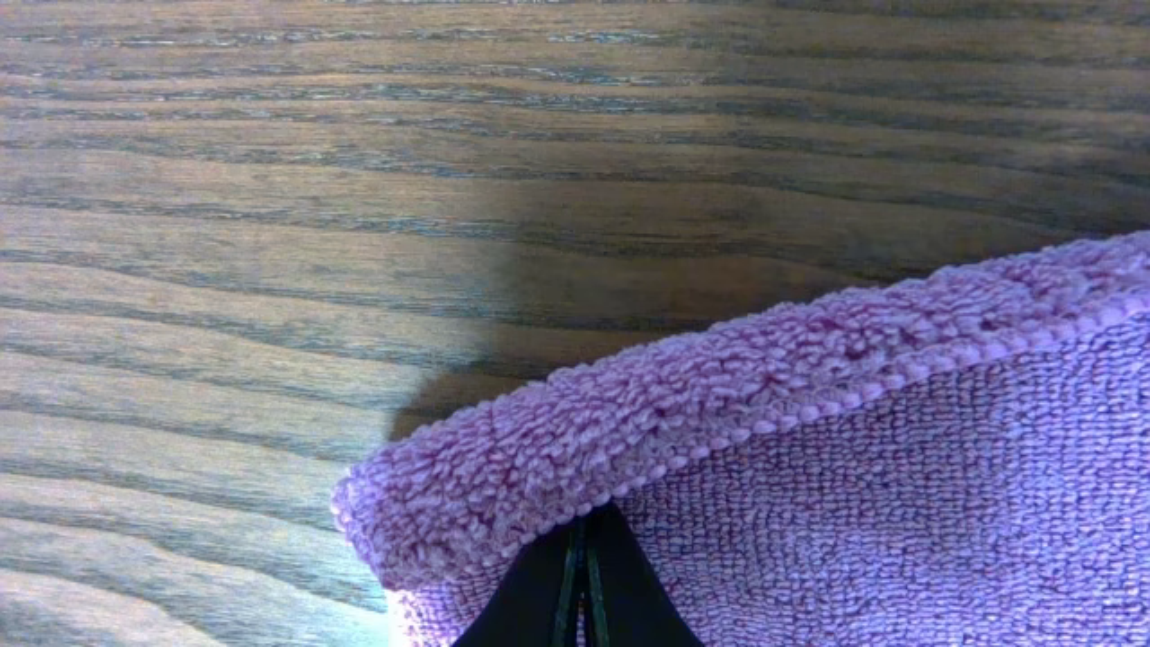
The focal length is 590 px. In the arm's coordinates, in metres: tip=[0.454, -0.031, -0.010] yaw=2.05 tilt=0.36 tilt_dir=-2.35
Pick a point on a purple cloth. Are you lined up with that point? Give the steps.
Purple cloth: at (865, 452)
Going straight down, the gripper lands at: (576, 523)
Offset right in the picture ≈ 0.044 m
Offset up in the picture ≈ 0.017 m
Picture right, in the arm's axes = (cos(yaw), sin(yaw)) = (cos(2.05), sin(2.05)) = (-0.461, 0.887)
Picture up, in the arm's axes = (-sin(yaw), cos(yaw)) = (-0.887, -0.461)
Move = offset right × picture right + offset up × picture up = 0.044 × (-0.461, 0.887) + 0.017 × (-0.887, -0.461) = (-0.035, 0.031) m
Goal = tip + move = (0.454, -0.031) + (-0.035, 0.031) = (0.419, 0.000) m
Length of the move = √((-0.035)² + 0.031²) = 0.047 m
Lined up (within 0.02 m)? 0.047 ≥ 0.02, so no
